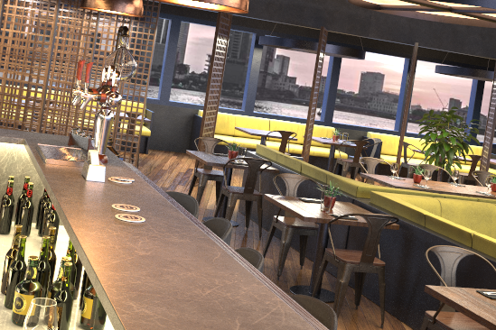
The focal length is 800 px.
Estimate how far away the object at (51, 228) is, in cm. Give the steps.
Edges: (50, 201), (54, 249)
Physical size ~ 21.7 cm
Size in the image = sqrt((54 - 50)**2 + (249 - 201)**2) = 48 px
Distance from the camera = focal length * physical size / size in the image = 800 * 21.7 / 48 = 361.7 cm
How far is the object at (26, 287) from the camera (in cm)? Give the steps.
Edges: (39, 260), (11, 319)
Physical size ~ 21.9 cm
Size in the image = sqrt((39 - 11)**2 + (319 - 260)**2) = 65 px
Distance from the camera = focal length * physical size / size in the image = 800 * 21.9 / 65 = 269.5 cm
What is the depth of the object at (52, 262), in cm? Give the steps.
Edges: (53, 226), (50, 290)
Physical size ~ 23.9 cm
Size in the image = sqrt((53 - 50)**2 + (290 - 226)**2) = 64 px
Distance from the camera = focal length * physical size / size in the image = 800 * 23.9 / 64 = 298.8 cm
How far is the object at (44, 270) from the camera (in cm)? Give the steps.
Edges: (44, 237), (44, 297)
Physical size ~ 21.3 cm
Size in the image = 297 - 237 = 60 px
Distance from the camera = focal length * physical size / size in the image = 800 * 21.3 / 60 = 284.0 cm
